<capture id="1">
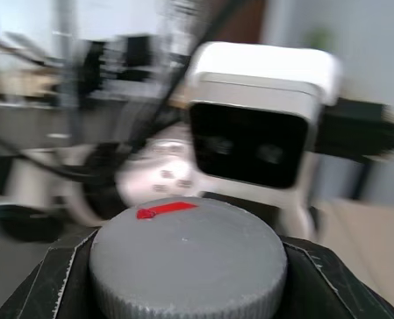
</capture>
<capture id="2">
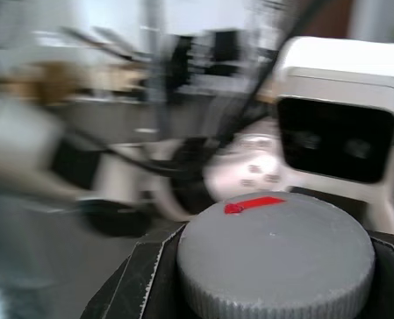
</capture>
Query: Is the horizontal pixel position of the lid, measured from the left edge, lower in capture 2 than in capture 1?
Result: no
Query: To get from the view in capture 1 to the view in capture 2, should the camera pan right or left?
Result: left
